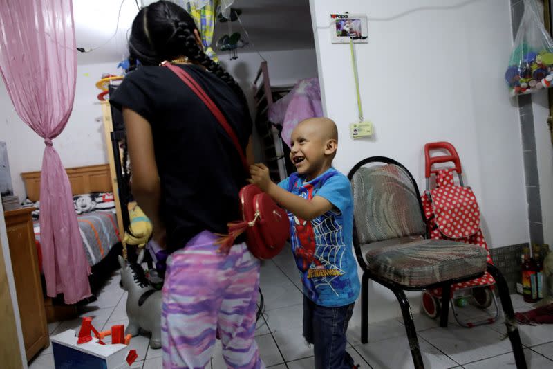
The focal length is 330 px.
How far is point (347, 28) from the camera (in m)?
1.768
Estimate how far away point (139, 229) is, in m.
1.250
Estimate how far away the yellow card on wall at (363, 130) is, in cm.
177.1
